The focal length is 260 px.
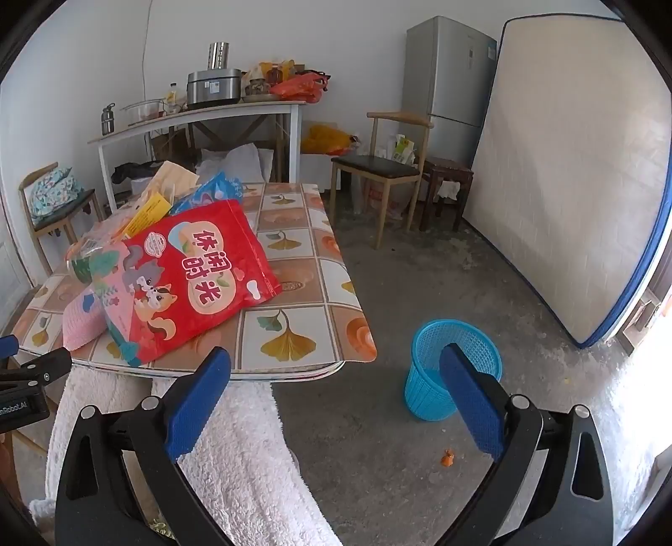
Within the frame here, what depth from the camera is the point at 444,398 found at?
52.6 cm

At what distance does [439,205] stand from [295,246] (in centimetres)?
171.3

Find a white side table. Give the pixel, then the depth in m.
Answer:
(202,118), 0.900 m

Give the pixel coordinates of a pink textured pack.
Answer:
(82, 321)

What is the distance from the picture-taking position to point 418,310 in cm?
100.7

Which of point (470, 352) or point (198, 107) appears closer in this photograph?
point (470, 352)

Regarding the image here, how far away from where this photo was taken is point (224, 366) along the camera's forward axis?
0.337 feet

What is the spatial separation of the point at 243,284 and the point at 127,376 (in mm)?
191

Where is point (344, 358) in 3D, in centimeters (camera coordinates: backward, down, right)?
(-24.1, 7.7, 1.1)

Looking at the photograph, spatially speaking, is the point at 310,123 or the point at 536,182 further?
the point at 310,123

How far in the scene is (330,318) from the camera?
283 mm

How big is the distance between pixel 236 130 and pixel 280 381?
7.977 ft

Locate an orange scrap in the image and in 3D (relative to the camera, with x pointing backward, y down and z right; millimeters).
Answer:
(447, 458), at (-520, 485, 309)

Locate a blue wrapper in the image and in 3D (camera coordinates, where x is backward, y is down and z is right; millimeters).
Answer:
(214, 189), at (-290, -112, -149)

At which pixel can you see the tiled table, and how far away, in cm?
[294,294], 31.0 cm

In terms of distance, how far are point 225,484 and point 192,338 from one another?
15.4 cm

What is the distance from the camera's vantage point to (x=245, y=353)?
0.773ft

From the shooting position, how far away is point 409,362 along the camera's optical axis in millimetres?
804

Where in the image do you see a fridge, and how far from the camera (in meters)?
(450, 80), 1.371 meters

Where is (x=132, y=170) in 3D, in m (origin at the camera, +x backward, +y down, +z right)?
(-1.082, -0.631, -1.181)

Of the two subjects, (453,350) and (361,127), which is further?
(361,127)

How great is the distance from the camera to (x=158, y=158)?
4.928 ft

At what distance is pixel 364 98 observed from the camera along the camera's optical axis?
200.3 cm
